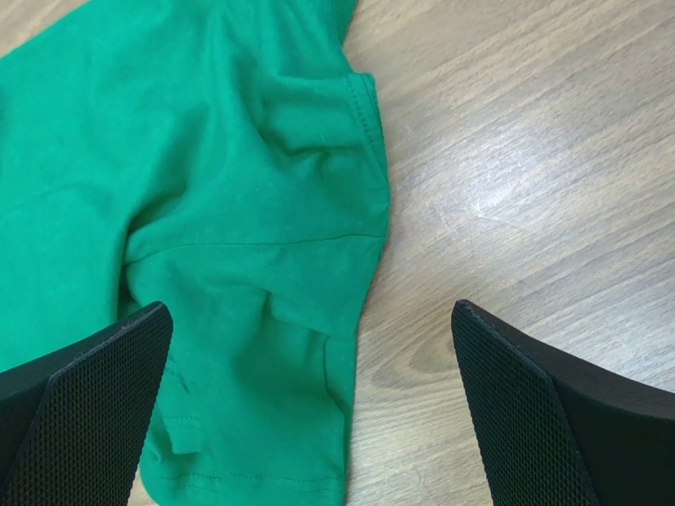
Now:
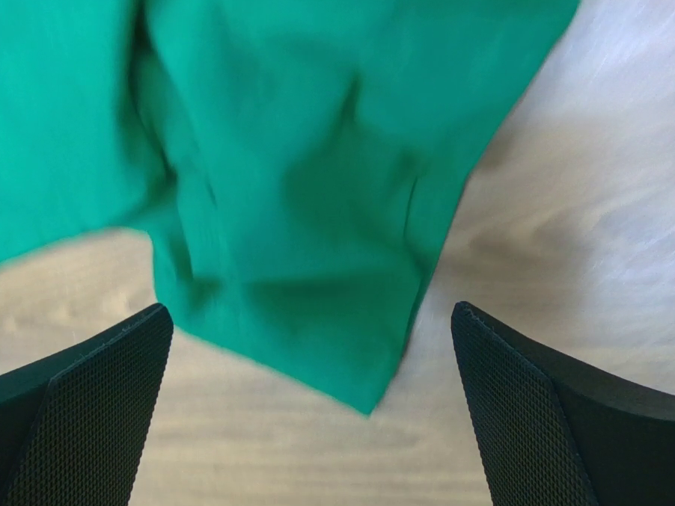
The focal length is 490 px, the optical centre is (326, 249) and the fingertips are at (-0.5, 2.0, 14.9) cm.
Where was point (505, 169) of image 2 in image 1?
[379, 325]
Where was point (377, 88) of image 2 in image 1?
[281, 296]
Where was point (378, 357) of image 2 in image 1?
[328, 487]
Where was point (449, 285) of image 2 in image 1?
[366, 413]
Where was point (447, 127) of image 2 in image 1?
[333, 307]
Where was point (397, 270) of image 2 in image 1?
[326, 413]
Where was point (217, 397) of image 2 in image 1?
out of view
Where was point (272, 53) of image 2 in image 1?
[211, 288]
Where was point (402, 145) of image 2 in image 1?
[307, 325]
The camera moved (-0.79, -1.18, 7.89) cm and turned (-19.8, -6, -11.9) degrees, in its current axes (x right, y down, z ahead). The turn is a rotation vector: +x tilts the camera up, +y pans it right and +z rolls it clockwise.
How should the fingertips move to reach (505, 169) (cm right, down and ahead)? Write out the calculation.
Same point in image 1: (379, 325)
Lens distortion: small
Corrected for the turn = (379, 325) rotated by (19.8, 6, 11.9) degrees = (433, 170)
Disparity in x = 433 - 505 = -72 px
Pixels from centre = 433 - 326 = 107 px
Depth = (focal length × move right - pixels from centre × move ahead) / disparity = (490 × (-0.79) - 107 × 7.89) / (-72) = (-387.1 - 844.23) / (-72) = -1231.33 / (-72) = 17.1 cm
Right of the camera = (x - centre x) × depth / focal length = (505 - 326) × 17.1 / 490 = 6.2 cm
Down from the camera = (y - centre y) × depth / focal length = (169 - 249) × 17.1 / 490 = -2.8 cm
From the fingertips = (right, down, depth) - fingertips = (6.2, -2.8, 17.1) - (-0.5, 2.0, 14.9) = (6.7, -4.8, 2.2) cm
Would closing now pinch that exact spot? no
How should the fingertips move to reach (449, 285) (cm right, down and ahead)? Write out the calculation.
Same point in image 1: (366, 413)
Lens distortion: small
Corrected for the turn = (366, 413) rotated by (19.8, 6, 11.9) degrees = (399, 249)
Disparity in x = 399 - 449 = -50 px
Pixels from centre = 399 - 326 = 73 px
Depth = (focal length × move right - pixels from centre × move ahead) / disparity = (490 × (-0.79) - 73 × 7.89) / (-50) = (-387.1 - 575.97) / (-50) = -963.07 / (-50) = 19.3 cm
Right of the camera = (x - centre x) × depth / focal length = (449 - 326) × 19.3 / 490 = 4.8 cm
Down from the camera = (y - centre y) × depth / focal length = (285 - 249) × 19.3 / 490 = 1.4 cm
From the fingertips = (right, down, depth) - fingertips = (4.8, 1.4, 19.3) - (-0.5, 2.0, 14.9) = (5.3, -0.6, 4.4) cm
Would closing now pinch that exact spot? no
